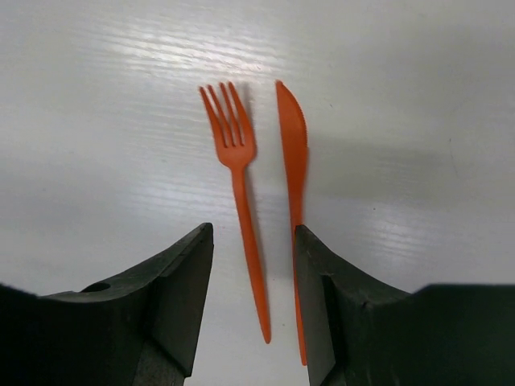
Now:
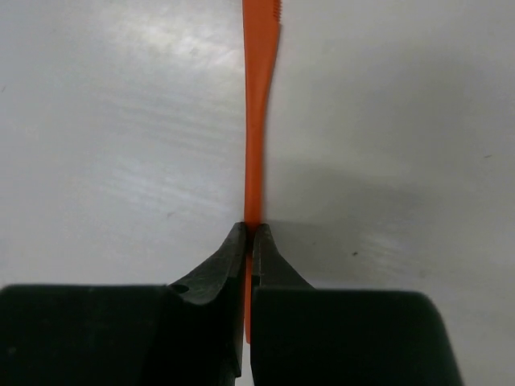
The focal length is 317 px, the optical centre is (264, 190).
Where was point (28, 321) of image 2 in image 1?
on the gripper
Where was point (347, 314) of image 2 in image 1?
on the gripper
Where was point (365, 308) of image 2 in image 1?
on the gripper
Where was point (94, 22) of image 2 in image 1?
[93, 152]
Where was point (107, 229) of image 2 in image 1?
hidden
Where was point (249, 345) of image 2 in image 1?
on the gripper
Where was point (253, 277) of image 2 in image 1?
on the gripper
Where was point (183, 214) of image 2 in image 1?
hidden
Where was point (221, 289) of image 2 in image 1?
on the gripper
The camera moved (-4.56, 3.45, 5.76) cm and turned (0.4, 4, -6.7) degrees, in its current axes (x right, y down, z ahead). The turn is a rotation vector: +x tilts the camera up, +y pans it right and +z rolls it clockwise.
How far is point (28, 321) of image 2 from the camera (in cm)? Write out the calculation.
In image 1: it moves with the camera, so can't triangulate
Estimated depth ~ 3.1 cm
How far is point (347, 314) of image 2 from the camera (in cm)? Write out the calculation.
In image 1: it moves with the camera, so can't triangulate
Estimated depth ~ 3.2 cm
